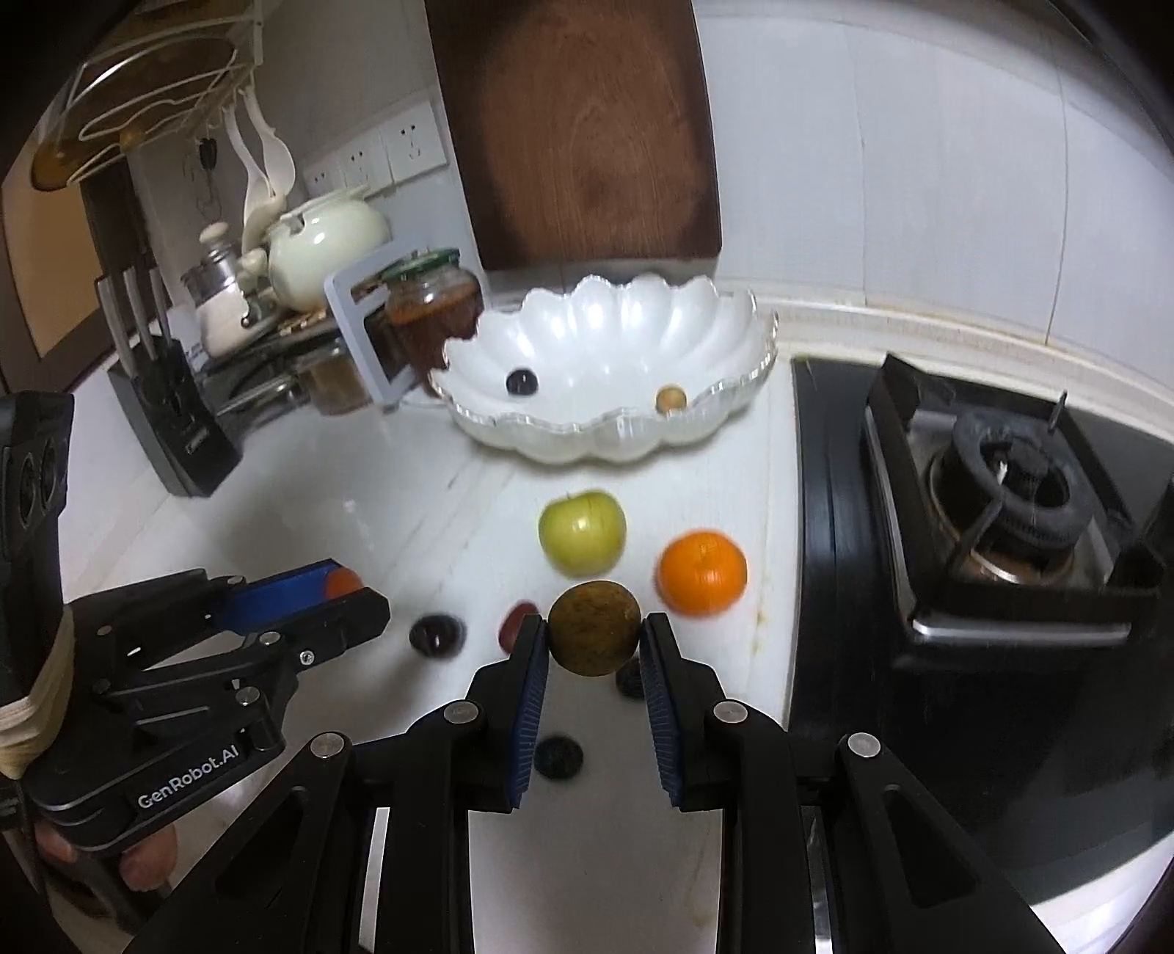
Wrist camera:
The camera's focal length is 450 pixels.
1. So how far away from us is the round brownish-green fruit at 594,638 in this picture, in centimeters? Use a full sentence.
In camera coordinates, the round brownish-green fruit at 594,638 has a depth of 11.3 centimeters.
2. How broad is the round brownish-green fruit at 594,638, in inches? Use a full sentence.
Edge to edge, the round brownish-green fruit at 594,638 spans 1.0 inches.
